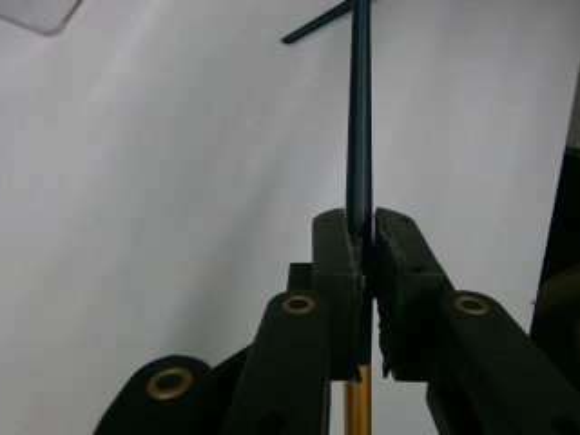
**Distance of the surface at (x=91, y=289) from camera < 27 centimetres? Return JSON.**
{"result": true}

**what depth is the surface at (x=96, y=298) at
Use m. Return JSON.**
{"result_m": 0.209}

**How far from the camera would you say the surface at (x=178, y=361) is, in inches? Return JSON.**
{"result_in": 2.4}

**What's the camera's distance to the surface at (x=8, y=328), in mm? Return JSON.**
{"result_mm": 206}

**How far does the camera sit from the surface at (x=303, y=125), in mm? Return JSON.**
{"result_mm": 233}

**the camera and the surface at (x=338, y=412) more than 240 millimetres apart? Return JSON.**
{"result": false}

